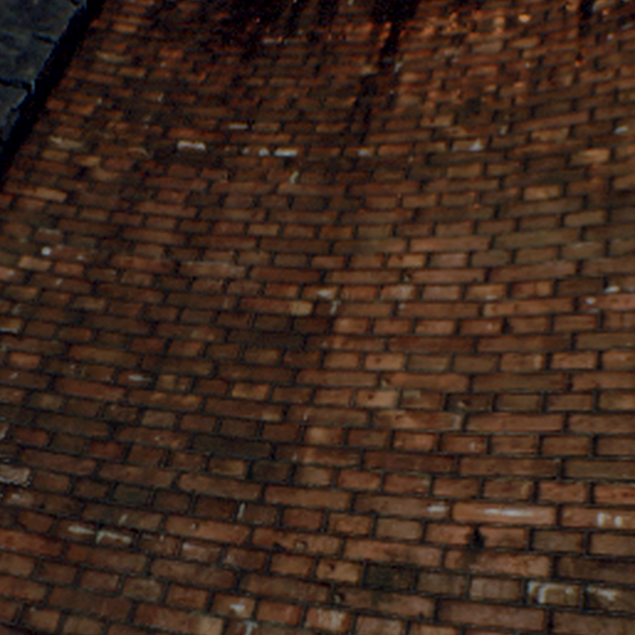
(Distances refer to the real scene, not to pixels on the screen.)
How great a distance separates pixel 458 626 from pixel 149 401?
1.57m

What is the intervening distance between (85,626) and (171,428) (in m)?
0.87

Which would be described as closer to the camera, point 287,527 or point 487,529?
point 487,529

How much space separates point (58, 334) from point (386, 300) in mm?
1476

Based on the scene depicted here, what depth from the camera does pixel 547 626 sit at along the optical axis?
93.3 inches

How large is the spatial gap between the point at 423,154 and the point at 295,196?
0.64 metres

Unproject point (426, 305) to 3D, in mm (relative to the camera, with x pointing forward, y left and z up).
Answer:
(3388, -439, 27)

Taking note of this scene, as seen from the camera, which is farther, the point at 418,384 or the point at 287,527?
the point at 418,384

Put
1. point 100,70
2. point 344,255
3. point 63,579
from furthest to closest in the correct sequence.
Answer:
point 100,70, point 344,255, point 63,579

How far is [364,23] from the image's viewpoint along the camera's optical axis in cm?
484

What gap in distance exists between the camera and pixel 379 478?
2882 millimetres

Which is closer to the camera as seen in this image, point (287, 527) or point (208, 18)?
point (287, 527)

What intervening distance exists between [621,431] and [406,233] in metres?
1.36

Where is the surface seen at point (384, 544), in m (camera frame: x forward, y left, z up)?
(2.70, -0.23, -0.80)

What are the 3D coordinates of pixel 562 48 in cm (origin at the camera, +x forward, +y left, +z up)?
(426, -116, 126)

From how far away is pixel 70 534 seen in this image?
9.55 feet

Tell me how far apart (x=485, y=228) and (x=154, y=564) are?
2.00 m

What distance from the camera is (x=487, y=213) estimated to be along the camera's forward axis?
3.66 m

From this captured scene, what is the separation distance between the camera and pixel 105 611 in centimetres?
269

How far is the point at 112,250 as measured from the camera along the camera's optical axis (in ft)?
12.7

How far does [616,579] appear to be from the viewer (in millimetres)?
2411

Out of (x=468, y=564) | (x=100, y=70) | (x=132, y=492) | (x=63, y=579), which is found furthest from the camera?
(x=100, y=70)

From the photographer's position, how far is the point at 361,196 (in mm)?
3922
